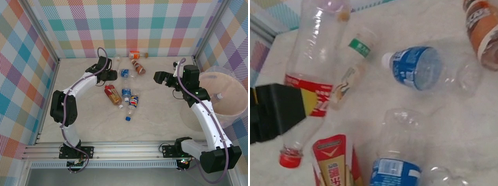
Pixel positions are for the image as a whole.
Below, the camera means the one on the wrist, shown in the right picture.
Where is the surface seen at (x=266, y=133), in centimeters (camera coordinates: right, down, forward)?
(-11.9, 4.5, 34.6)

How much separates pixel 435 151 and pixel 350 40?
0.347 metres

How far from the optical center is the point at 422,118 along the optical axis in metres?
0.466

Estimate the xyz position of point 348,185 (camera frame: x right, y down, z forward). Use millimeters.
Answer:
(-35, 126, 419)

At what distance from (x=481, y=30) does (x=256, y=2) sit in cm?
63.8

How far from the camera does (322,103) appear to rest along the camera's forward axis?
40.8cm

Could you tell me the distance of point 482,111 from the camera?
0.413 m

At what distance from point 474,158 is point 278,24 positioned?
713 mm

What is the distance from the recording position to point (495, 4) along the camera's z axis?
48.3 cm

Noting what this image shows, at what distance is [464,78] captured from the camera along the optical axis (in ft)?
1.492

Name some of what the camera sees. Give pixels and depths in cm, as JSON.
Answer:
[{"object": "red-label bottle", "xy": [311, 91], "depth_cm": 39.7}]

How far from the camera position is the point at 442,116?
44.7cm

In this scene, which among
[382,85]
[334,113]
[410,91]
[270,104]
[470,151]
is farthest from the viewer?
[334,113]

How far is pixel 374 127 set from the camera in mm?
516

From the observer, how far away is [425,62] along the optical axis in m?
0.454

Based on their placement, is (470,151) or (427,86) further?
(427,86)

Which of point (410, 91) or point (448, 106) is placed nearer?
point (448, 106)

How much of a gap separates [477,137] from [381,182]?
13.8 centimetres
